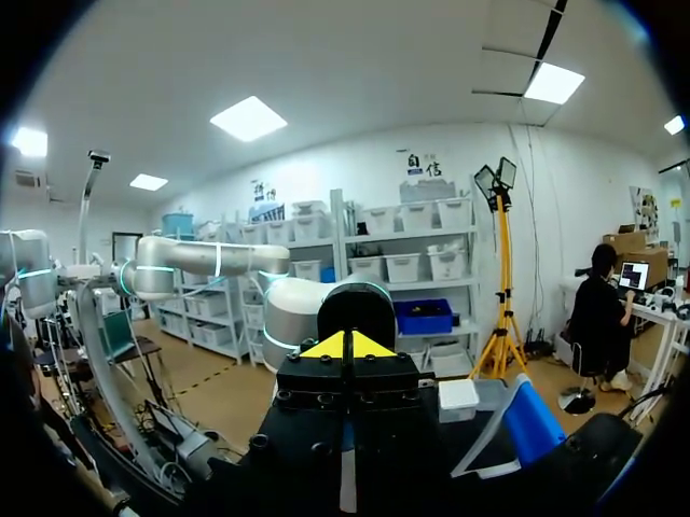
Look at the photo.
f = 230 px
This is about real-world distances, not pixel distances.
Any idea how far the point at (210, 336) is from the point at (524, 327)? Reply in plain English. A string stretched from the point at (210, 336) to the point at (524, 327) would measure 12.6 feet.
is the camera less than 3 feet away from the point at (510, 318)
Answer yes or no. No
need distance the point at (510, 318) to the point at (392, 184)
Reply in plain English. The estimated distance from the point at (392, 184) to the point at (510, 318) is 5.8 feet.
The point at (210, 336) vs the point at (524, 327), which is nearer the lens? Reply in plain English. Looking at the point at (210, 336) and the point at (524, 327), the camera sits closer to the point at (524, 327).
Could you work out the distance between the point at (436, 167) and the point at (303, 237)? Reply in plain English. The point at (436, 167) and the point at (303, 237) sit about 5.1 feet from each other.
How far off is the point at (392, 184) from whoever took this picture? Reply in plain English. The camera sees the point at (392, 184) at a depth of 7.6 feet.
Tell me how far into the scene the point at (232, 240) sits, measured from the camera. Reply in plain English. The camera sees the point at (232, 240) at a depth of 8.0 feet.
